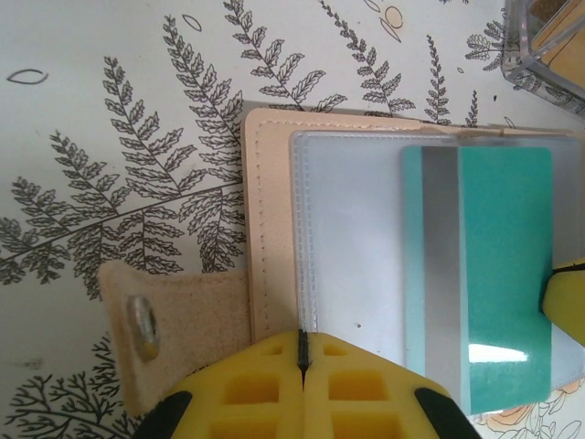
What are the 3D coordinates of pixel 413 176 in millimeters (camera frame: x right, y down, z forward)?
(36, -14, 109)

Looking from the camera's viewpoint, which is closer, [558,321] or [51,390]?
[51,390]

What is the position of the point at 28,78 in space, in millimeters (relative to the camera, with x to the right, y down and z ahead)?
(-56, -30, 74)

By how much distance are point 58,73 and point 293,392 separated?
82 millimetres

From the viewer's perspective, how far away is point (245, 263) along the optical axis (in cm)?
9.3

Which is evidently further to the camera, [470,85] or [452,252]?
[470,85]

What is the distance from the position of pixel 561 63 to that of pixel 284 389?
0.523 feet

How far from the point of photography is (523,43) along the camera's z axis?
137mm

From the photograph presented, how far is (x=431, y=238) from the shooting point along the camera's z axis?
0.362ft

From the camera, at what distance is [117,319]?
0.256ft

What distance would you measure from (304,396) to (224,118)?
6.8 centimetres

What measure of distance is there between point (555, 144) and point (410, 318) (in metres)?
0.099

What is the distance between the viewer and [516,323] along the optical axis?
119 millimetres

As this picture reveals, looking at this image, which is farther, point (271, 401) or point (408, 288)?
point (408, 288)

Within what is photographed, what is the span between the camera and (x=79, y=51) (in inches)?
3.07

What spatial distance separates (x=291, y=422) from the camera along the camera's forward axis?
0.055m

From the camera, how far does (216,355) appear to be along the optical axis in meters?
0.088

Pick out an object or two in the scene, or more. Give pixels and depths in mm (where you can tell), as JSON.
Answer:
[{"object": "clear box", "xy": [526, 64]}, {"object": "card holder", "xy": [270, 230], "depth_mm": 93}]
